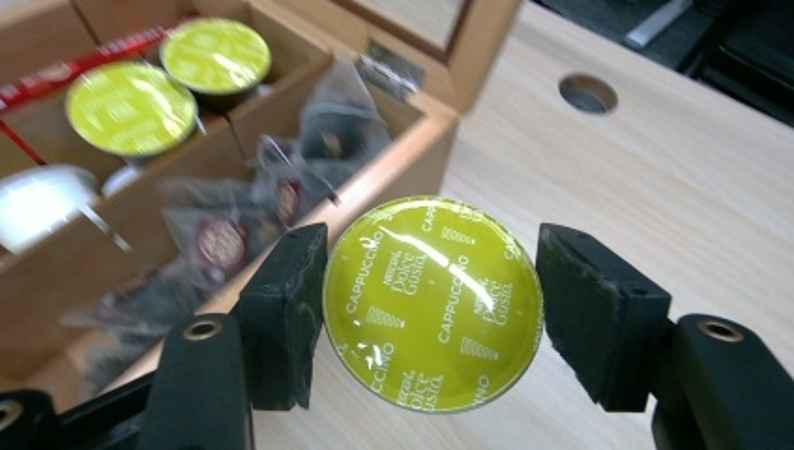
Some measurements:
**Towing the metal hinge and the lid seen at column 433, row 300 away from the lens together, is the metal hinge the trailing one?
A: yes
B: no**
B

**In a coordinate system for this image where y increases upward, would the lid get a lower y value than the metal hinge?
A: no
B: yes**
B

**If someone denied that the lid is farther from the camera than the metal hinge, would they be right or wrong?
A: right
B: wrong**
A

